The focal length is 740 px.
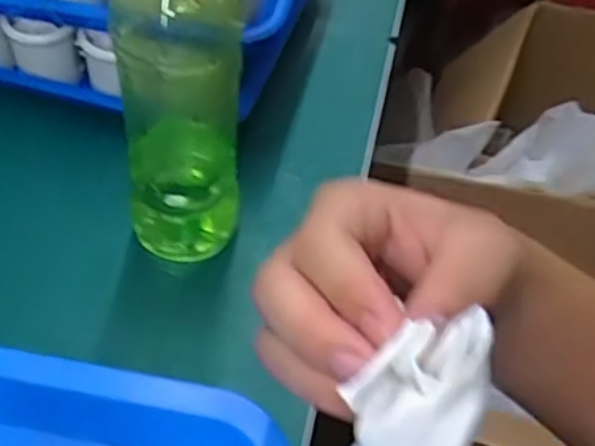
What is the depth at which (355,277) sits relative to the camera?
0.761ft

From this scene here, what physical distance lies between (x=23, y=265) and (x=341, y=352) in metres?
0.462

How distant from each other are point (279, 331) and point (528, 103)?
1.034m

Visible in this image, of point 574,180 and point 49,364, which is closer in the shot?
point 49,364

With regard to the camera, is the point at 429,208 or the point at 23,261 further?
the point at 23,261

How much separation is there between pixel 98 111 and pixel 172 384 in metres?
0.281

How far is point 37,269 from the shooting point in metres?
0.615

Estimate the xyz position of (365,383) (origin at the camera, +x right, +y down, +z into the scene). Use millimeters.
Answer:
(19, 46, 215)

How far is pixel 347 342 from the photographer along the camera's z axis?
22.5cm

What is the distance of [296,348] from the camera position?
0.779 ft

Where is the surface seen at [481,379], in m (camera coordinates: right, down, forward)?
(0.048, 0.041, 0.204)

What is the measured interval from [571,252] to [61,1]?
0.714 m

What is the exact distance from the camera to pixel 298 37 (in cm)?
59.8

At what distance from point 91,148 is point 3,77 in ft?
0.270

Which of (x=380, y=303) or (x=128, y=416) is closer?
(x=380, y=303)

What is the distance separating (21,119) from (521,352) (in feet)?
1.291

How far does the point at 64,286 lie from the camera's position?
0.620 m

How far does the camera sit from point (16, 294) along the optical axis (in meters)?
0.624

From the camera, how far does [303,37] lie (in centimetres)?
60.3

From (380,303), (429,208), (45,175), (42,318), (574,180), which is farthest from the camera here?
(574,180)

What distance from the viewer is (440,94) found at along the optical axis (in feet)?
4.474

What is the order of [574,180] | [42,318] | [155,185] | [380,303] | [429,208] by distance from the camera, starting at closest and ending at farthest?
[380,303]
[429,208]
[155,185]
[42,318]
[574,180]

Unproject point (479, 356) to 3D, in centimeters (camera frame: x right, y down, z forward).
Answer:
(4.7, 3.6, 20.5)
